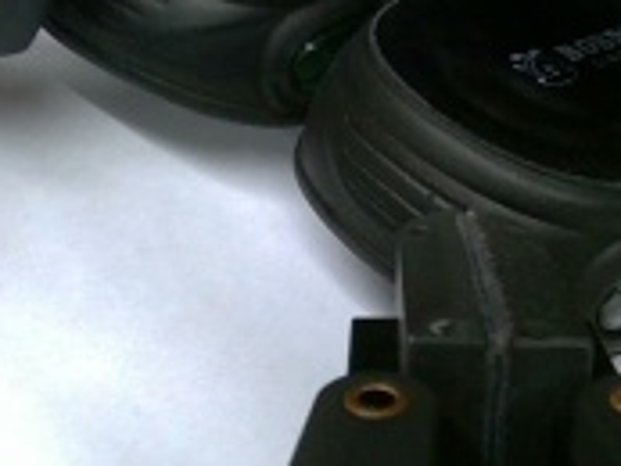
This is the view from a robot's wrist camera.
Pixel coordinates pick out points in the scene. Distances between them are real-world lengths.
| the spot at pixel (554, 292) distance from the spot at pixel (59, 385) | 9.4cm. |
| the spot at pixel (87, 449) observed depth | 13.1cm. |
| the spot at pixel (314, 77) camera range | 14.7cm. |
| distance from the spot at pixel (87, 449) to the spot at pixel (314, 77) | 7.6cm. |
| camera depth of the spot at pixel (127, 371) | 14.0cm. |
